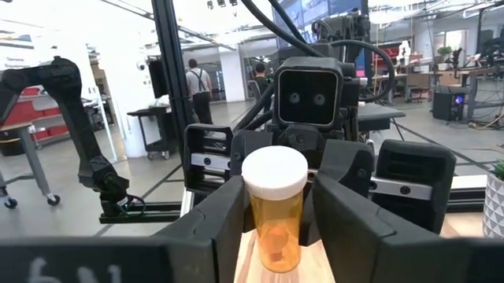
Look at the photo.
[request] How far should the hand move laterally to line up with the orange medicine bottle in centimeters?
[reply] left: 0.3 cm
